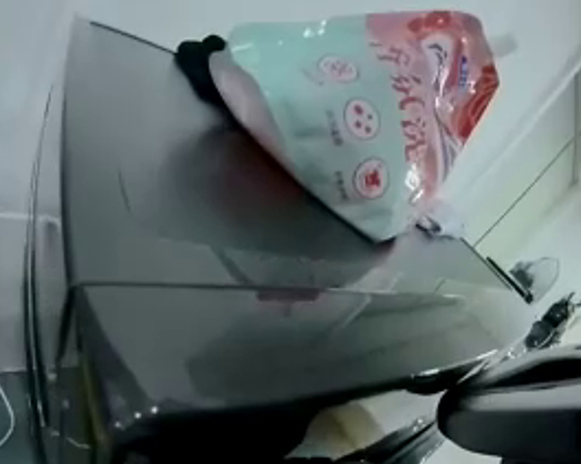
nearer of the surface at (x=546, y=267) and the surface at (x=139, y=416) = the surface at (x=139, y=416)
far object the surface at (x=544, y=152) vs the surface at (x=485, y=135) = the surface at (x=544, y=152)
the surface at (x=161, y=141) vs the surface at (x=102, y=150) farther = the surface at (x=161, y=141)
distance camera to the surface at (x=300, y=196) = 19.3 centimeters
